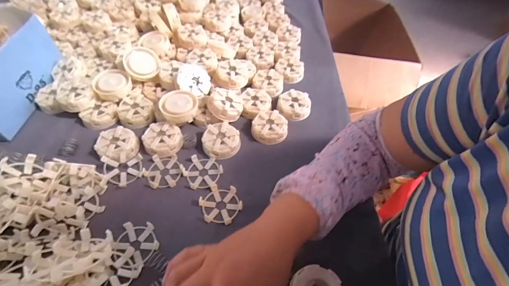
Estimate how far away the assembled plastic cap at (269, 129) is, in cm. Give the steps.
Edges: (251, 126), (288, 126)
Real size ≈ 7.0 cm
Size in pixels = 288 - 251 = 37 px
Focal length ≈ 270 px
Depth = focal length * real size / size in pixels = 270 * 7.0 / 37 = 51.1 cm
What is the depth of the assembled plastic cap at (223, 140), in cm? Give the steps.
Edges: (201, 140), (240, 140)
Real size ≈ 7.0 cm
Size in pixels = 240 - 201 = 39 px
Depth = focal length * real size / size in pixels = 270 * 7.0 / 39 = 48.5 cm
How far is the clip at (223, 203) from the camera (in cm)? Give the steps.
Edges: (202, 214), (242, 200)
Real size ≈ 6.3 cm
Size in pixels = sqrt((242 - 202)^2 + (214 - 200)^2) = 42 px
Depth = focal length * real size / size in pixels = 270 * 6.3 / 42 = 40.5 cm
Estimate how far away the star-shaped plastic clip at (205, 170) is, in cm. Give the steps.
Edges: (182, 172), (223, 172)
Real size ≈ 6.7 cm
Size in pixels = 223 - 182 = 41 px
Depth = focal length * real size / size in pixels = 270 * 6.7 / 41 = 44.1 cm
